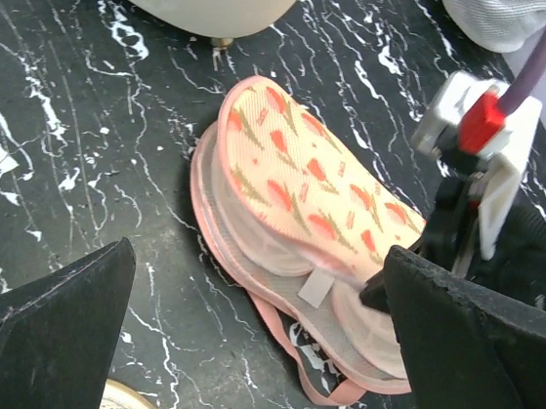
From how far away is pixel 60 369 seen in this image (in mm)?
96

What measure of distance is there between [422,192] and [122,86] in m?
0.346

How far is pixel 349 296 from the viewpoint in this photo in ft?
1.214

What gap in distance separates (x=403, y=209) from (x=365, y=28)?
0.819ft

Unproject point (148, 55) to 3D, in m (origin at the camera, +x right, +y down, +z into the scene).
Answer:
(-0.117, -0.141, 0.392)

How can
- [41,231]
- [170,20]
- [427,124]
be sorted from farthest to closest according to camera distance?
[170,20] > [41,231] > [427,124]

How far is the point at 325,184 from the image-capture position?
0.380 metres

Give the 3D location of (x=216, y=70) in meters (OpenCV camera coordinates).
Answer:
(-0.057, -0.134, 0.419)

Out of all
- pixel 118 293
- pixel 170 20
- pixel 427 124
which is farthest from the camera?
pixel 170 20

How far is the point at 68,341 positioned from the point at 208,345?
10.26 inches

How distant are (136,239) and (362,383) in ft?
0.758

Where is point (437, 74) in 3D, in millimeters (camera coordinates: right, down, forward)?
(220, -174, 568)

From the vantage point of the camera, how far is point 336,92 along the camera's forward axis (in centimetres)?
48.1

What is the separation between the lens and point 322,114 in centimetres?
46.3

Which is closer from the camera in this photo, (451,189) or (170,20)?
(451,189)

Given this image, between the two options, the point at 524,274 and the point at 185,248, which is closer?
the point at 524,274

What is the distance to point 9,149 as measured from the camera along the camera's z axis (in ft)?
1.048

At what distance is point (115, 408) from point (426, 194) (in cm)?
38.9

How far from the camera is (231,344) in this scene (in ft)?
1.167

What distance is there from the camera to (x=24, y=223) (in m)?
0.311

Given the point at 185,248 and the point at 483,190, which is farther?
the point at 185,248

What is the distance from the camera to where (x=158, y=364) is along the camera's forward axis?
327 millimetres

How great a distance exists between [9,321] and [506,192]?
0.649ft
